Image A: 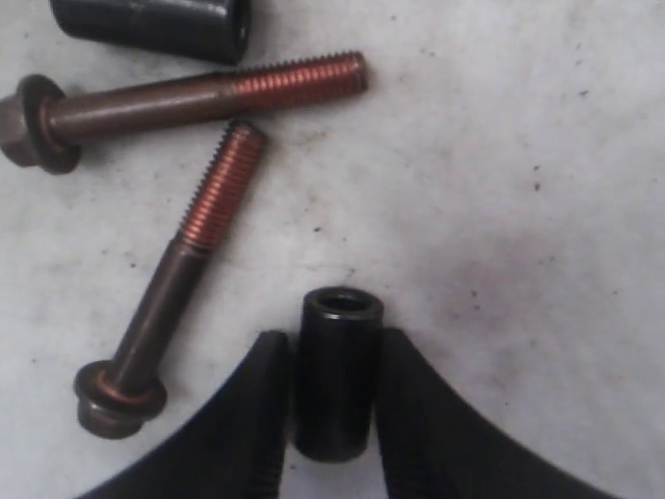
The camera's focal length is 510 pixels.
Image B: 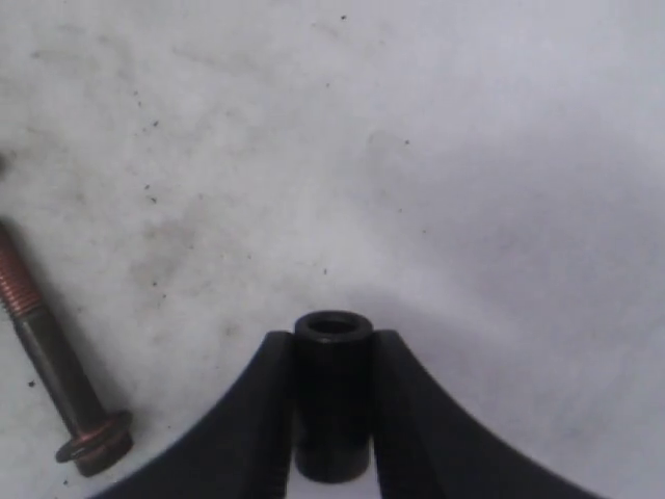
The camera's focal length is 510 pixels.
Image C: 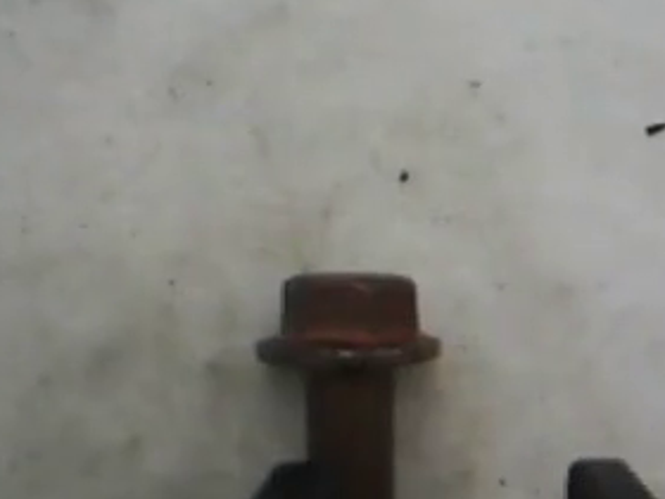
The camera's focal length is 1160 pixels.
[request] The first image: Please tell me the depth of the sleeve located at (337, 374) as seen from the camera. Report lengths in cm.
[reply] 10.4 centimeters.
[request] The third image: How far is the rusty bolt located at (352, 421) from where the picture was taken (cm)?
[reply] 12.8 centimeters.
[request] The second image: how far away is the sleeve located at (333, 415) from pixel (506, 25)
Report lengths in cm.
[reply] 11.0 centimeters.
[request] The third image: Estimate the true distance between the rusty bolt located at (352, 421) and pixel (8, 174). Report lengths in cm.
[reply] 4.8 centimeters.
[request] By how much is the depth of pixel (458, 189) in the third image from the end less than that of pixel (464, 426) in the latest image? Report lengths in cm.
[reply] 3.3 centimeters.
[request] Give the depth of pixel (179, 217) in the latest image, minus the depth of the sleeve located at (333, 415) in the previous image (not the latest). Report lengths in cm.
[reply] 3.0 centimeters.
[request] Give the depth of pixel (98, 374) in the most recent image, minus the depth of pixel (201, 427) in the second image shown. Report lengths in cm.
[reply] 6.0 centimeters.
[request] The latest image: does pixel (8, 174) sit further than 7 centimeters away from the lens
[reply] Yes.
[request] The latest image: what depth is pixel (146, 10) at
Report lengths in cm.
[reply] 13.9 centimeters.
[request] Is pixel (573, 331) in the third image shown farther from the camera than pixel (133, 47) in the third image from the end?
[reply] Yes.
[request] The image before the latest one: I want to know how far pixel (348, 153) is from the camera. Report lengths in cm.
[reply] 14.3 centimeters.
